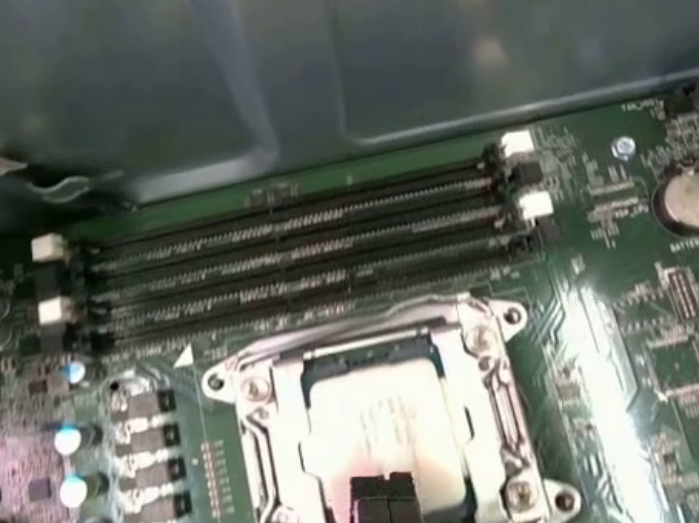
The camera is separated from the silver cpu cover seen at <280, 459> by 7.0 inches.
The camera depth at the spot at pixel <230, 269> is 7.8 inches.
The green motherboard seen at <661, 346> is at a depth of 7.4 inches.
